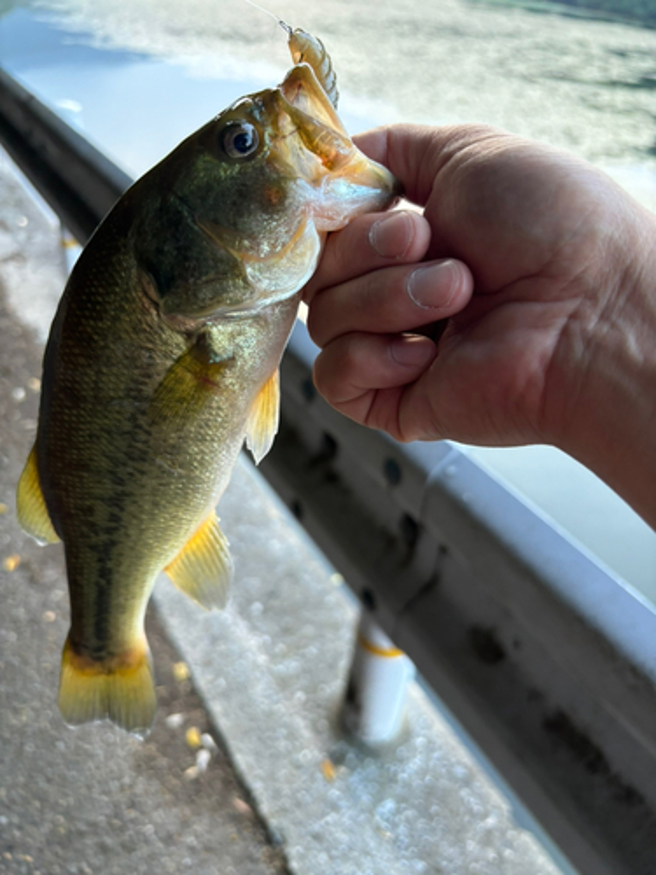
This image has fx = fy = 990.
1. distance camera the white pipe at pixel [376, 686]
179.1 centimetres
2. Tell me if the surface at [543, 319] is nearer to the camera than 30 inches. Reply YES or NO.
NO
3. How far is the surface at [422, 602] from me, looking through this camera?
132.1 centimetres
